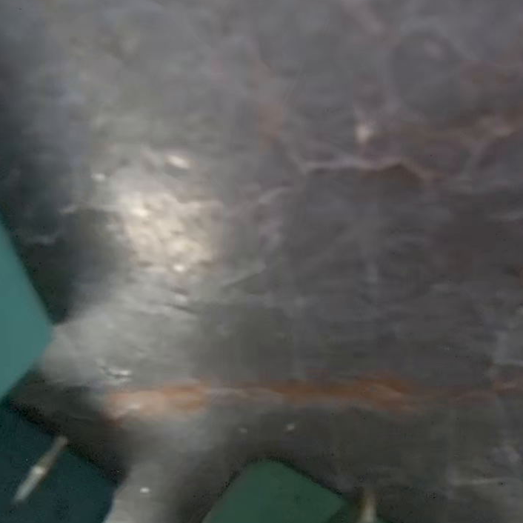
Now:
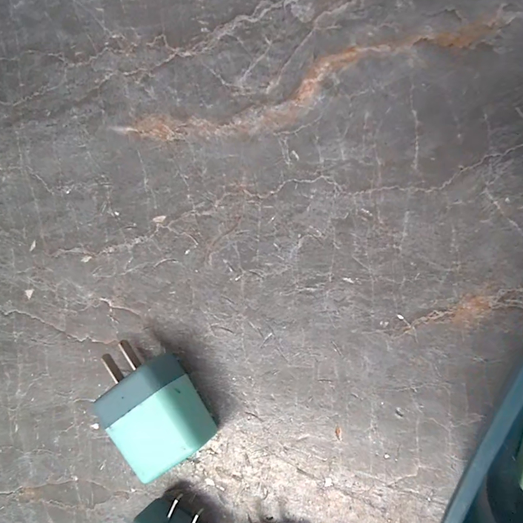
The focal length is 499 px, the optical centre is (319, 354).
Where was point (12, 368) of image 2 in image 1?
out of view
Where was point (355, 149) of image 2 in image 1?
out of view
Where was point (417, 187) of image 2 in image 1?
out of view
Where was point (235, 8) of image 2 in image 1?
out of view
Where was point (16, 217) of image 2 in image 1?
out of view
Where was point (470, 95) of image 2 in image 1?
out of view
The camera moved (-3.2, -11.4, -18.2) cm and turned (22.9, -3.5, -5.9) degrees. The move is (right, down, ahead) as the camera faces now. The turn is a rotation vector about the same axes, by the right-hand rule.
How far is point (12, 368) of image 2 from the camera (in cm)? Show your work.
Same point in image 1: out of view, so can't triangulate
Depth ≈ 28.1 cm
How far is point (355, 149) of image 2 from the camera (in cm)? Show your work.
Same point in image 1: out of view, so can't triangulate
Depth ≈ 21.5 cm
